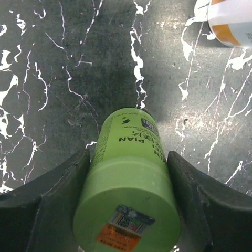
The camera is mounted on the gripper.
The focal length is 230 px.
1. How far is the orange label at pixel (227,34) from the end of the gripper fingers? [cm] Format: JSON
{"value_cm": 9.8}
2. Could you work out how far sideways the hand needs to shift to line up with the lime-green pill bottle at pixel (131,174)? [cm] Format: JSON Count right as positive.
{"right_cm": 0.2}
